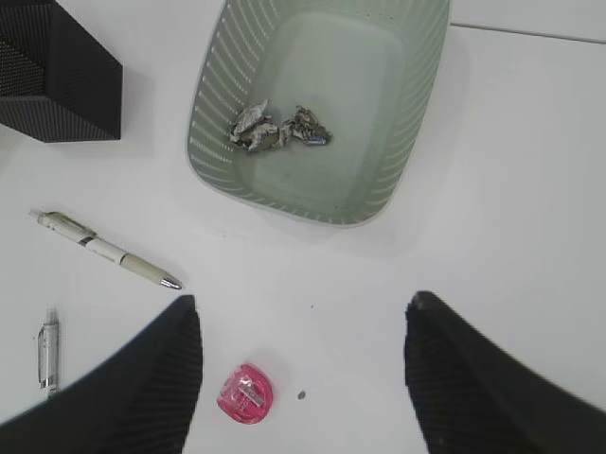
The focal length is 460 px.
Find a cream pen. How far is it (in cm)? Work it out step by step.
Location: (105, 251)
Endpoints: (38, 212), (182, 287)
Size in pixels = sqrt((182 - 38)**2 + (287 - 212)**2) = 162 px
Real size ~ 14.5 cm
Depth = focal length * real size / size in pixels = 460 * 14.5 / 162 = 41.2 cm
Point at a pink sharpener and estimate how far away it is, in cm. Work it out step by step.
Location: (246, 396)
Endpoints: (229, 377), (266, 414)
Size in pixels = sqrt((266 - 229)**2 + (414 - 377)**2) = 52 px
Real size ~ 4.1 cm
Depth = focal length * real size / size in pixels = 460 * 4.1 / 52 = 36.3 cm
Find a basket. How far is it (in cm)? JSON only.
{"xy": [213, 123], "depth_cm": 36.0}
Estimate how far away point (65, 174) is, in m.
0.42
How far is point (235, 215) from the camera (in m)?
0.40
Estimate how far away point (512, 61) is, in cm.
40.6
